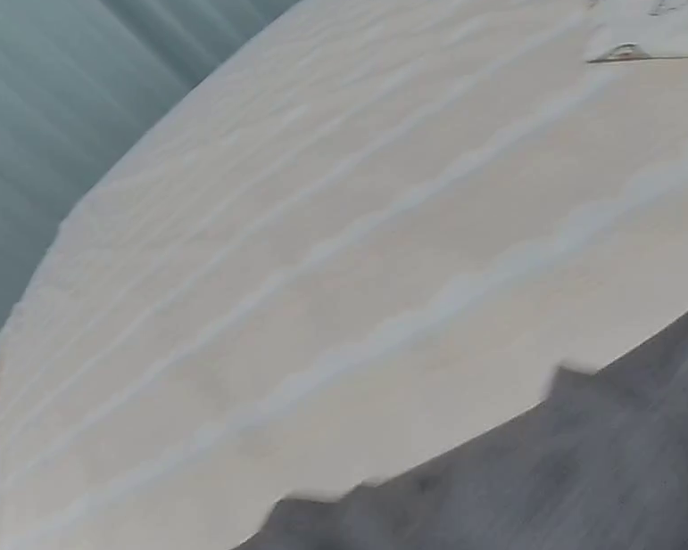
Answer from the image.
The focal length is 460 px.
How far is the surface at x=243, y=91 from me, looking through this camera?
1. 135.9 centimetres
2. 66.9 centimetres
2

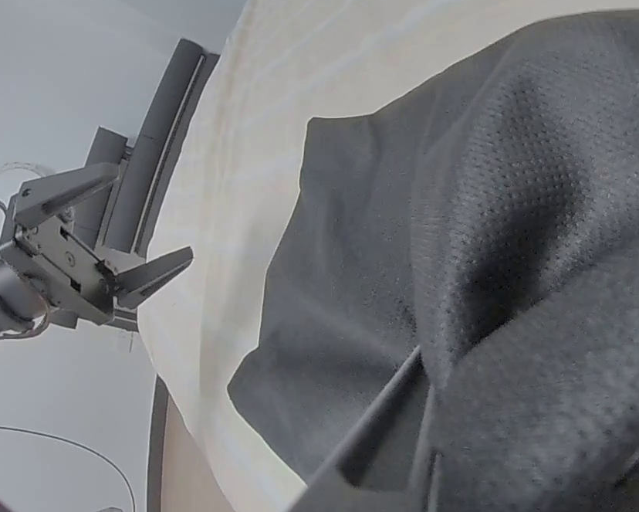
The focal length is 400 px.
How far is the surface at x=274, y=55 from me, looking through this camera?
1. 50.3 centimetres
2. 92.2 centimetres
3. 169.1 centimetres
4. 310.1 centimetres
1

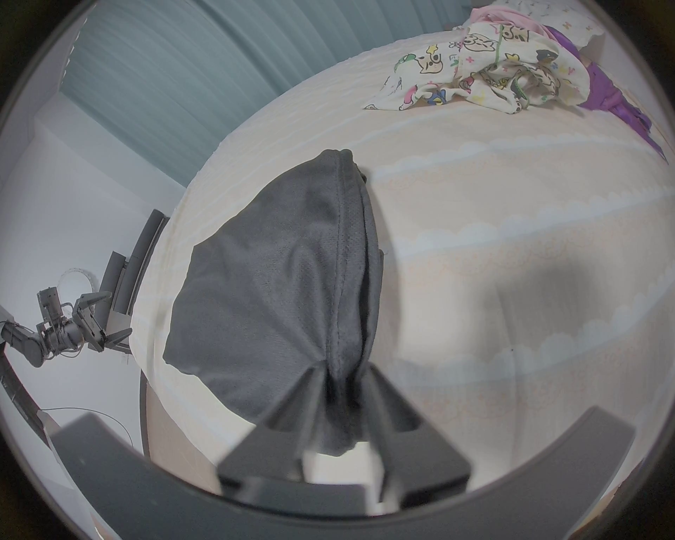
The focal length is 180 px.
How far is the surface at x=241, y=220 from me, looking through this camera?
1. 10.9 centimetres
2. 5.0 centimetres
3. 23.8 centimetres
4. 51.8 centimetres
3

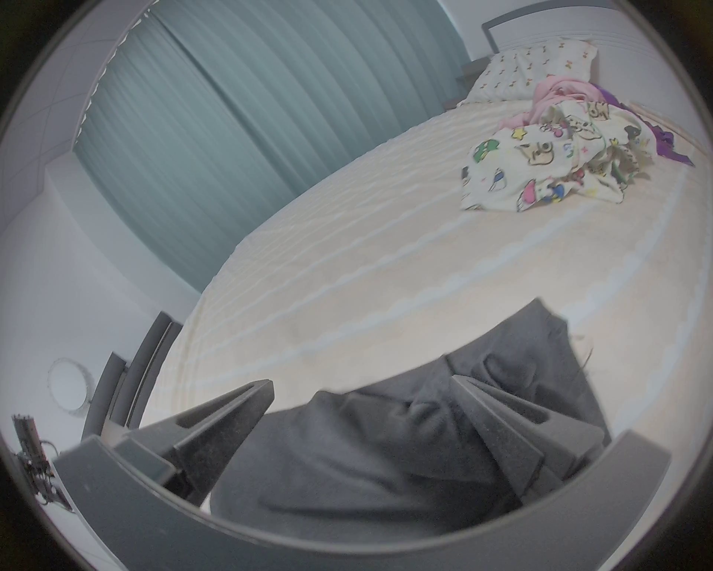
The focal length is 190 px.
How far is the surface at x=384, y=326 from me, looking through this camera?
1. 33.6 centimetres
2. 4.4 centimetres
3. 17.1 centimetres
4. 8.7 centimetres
3

